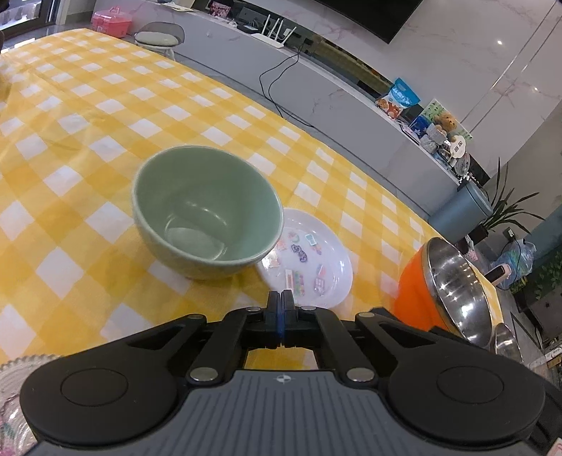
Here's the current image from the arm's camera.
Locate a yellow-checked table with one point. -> [103, 113]
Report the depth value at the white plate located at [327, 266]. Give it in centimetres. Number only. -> 20.4
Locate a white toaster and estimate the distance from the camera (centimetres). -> No white toaster in view.
